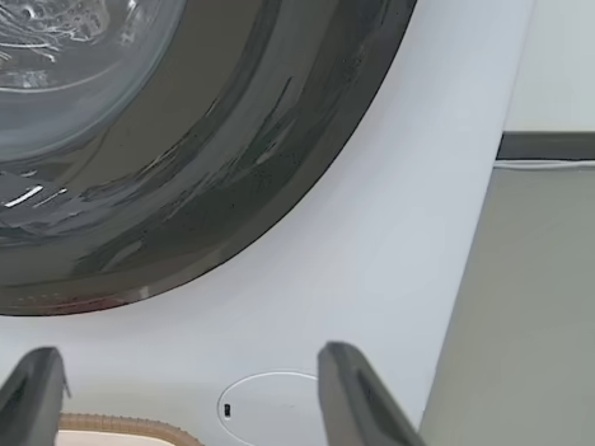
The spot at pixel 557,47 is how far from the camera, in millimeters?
The spot at pixel 557,47 sits about 791 millimeters away.
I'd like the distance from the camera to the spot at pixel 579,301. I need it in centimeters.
Approximately 72.3 centimeters.
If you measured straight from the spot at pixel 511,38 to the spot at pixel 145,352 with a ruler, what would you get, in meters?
Somewhere around 0.308 meters.
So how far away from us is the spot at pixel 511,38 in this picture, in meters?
It's 0.318 meters away.
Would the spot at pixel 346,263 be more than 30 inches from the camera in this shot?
no
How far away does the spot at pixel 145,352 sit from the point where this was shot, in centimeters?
That's 45.0 centimeters.
